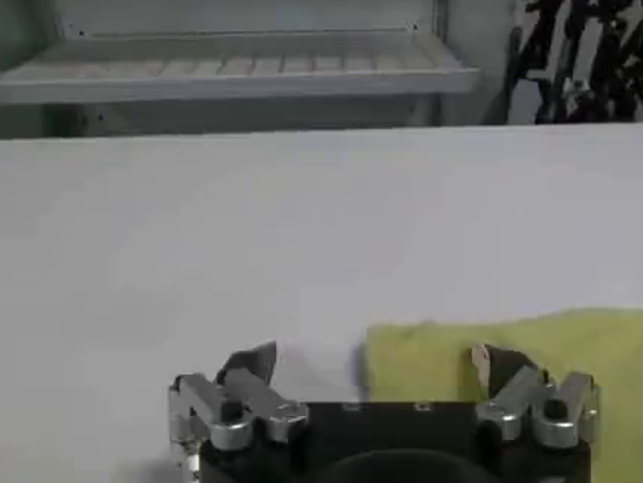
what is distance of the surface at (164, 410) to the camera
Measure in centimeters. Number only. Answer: 20.7
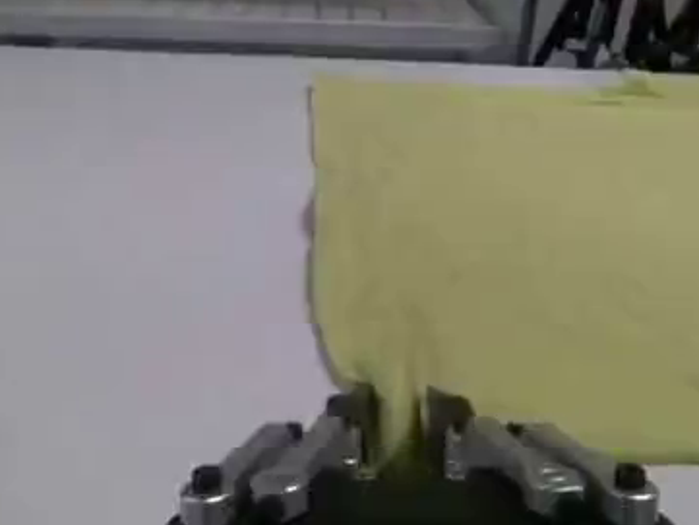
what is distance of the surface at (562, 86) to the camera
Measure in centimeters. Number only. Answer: 58.8
